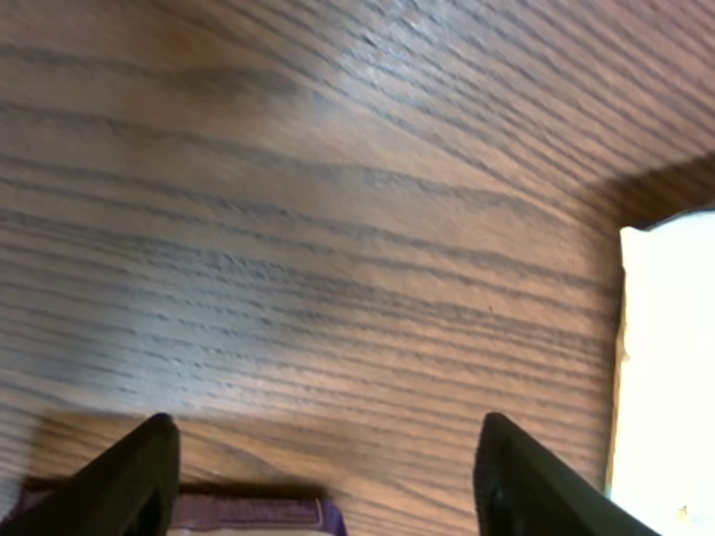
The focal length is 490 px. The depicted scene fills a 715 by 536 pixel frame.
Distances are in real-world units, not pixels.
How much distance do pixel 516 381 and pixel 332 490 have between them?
3.32 inches

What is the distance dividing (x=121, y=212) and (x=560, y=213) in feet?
0.44

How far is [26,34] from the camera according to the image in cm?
11.0

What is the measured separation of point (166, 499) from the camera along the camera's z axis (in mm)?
88

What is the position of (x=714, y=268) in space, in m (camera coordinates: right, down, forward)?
(0.125, 0.000, 0.180)

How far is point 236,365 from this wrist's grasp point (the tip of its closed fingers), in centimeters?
7.3

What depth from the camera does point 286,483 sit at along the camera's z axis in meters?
0.19

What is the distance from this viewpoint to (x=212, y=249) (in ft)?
0.47

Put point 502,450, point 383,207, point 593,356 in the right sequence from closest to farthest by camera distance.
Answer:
point 502,450 < point 383,207 < point 593,356

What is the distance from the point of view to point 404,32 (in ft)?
0.42

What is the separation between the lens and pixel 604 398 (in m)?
0.20

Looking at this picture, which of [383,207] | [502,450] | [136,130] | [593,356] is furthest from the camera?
[593,356]

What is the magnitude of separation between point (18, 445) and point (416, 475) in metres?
0.15

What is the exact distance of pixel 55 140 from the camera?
12.1 cm

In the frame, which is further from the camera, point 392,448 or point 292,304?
point 392,448

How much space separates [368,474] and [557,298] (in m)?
0.10

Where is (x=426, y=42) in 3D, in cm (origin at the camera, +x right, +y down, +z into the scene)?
(1.8, -6.0, 13.0)

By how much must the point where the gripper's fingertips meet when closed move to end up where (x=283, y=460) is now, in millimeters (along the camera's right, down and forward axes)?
(-20, 40, 88)

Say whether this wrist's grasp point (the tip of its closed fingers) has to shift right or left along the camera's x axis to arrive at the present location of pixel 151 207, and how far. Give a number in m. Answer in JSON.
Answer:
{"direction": "left", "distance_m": 0.050}

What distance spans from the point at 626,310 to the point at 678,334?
2.8 centimetres

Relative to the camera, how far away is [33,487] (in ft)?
0.55

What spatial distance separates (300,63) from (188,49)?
0.03 metres

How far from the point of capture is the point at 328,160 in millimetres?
138

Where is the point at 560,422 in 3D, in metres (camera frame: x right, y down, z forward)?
(0.081, 0.062, 0.201)

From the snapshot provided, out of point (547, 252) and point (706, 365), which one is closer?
point (547, 252)

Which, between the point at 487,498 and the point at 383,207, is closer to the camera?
the point at 487,498

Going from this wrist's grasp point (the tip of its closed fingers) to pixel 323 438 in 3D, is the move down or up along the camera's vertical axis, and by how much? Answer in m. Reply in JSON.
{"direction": "down", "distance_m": 0.030}
